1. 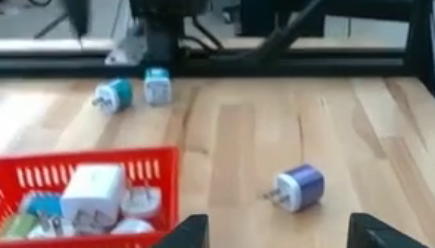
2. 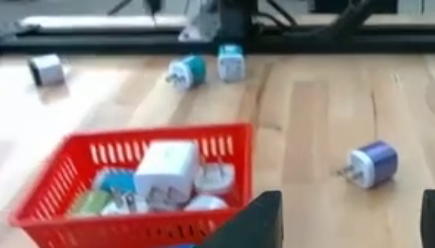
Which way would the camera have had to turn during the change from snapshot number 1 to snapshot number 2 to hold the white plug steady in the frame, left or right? right
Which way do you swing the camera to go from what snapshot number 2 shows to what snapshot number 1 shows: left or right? right
